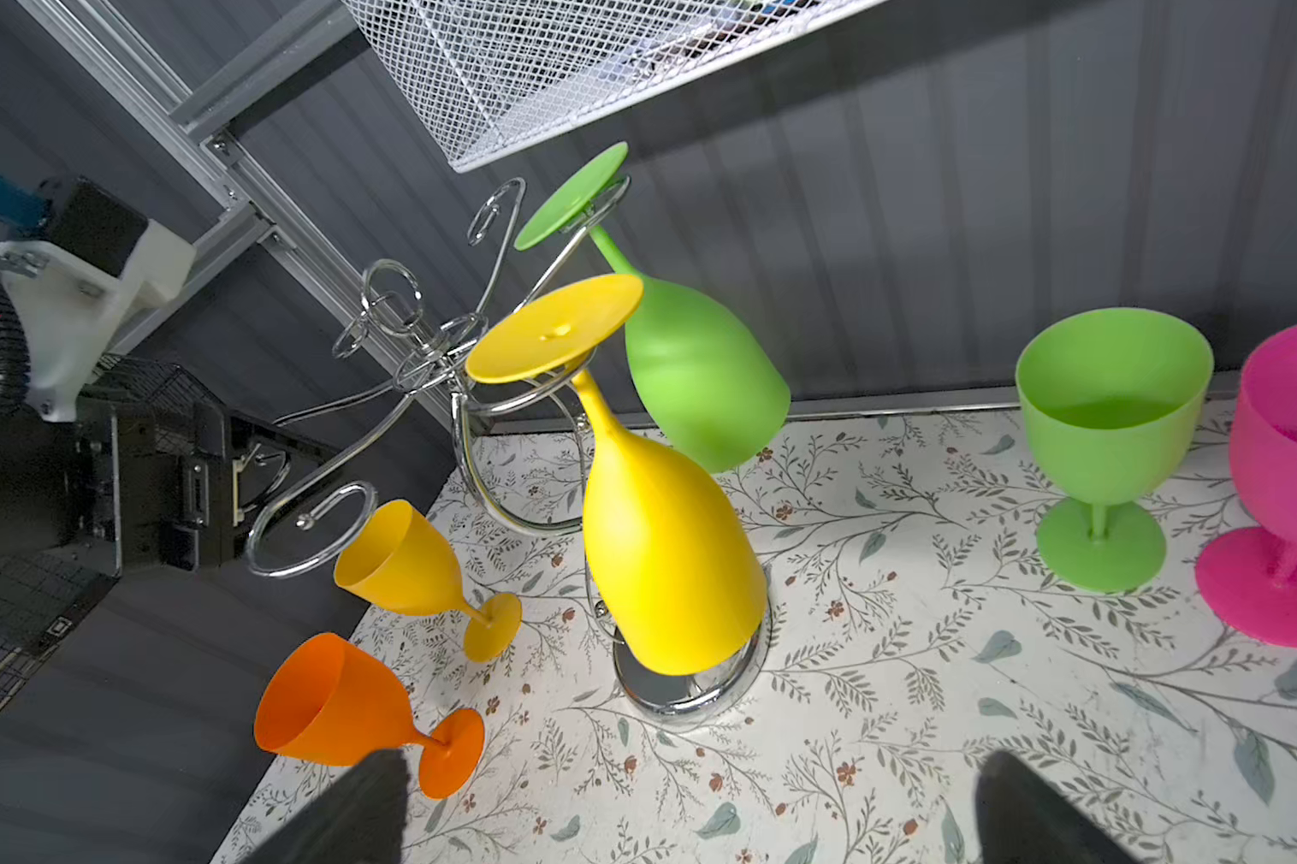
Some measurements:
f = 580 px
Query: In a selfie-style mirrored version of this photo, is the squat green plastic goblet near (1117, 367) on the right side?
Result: No.
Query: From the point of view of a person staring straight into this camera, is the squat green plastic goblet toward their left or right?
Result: Left.
